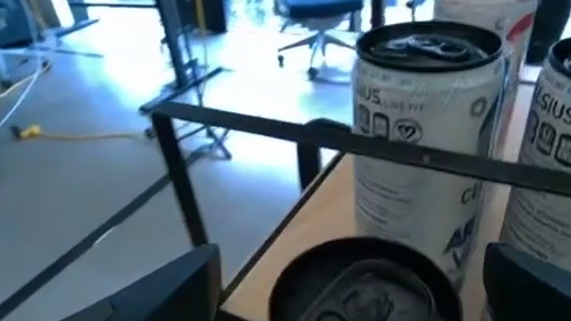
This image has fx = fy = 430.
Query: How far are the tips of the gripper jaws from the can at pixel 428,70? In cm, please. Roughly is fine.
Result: The can at pixel 428,70 is 7 centimetres away.
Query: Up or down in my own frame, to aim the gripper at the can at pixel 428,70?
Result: It's up.
